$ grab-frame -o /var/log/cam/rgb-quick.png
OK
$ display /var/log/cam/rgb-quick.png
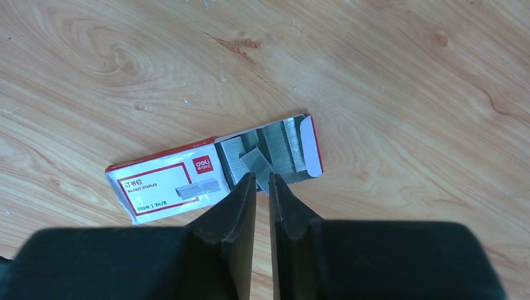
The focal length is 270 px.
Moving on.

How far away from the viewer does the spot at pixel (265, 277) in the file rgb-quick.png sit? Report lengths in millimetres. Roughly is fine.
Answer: Depth: 203 mm.
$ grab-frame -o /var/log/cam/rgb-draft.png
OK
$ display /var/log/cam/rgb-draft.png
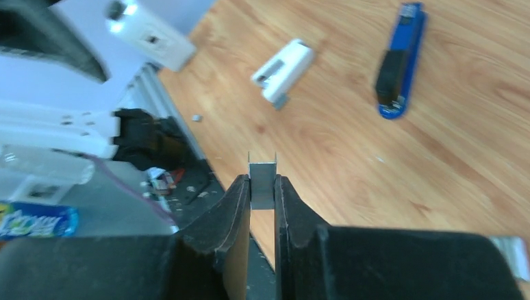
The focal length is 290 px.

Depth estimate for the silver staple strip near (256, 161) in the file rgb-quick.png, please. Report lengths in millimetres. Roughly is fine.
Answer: Around 159 mm.
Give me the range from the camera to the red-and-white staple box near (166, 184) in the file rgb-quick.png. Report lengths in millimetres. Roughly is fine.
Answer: The depth is 159 mm.
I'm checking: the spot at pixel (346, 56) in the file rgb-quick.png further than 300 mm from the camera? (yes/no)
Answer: no
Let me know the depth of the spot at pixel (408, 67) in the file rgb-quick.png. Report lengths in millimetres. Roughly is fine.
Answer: 154 mm.
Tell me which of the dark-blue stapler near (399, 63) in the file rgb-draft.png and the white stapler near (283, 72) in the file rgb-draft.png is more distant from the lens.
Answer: The white stapler is deeper.
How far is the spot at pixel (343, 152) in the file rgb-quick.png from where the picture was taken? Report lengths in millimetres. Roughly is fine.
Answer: The depth is 170 mm.
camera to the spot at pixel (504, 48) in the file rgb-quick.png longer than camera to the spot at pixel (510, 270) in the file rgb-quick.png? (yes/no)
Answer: no
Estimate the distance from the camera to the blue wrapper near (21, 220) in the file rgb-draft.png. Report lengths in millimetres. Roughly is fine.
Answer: That's 613 mm.
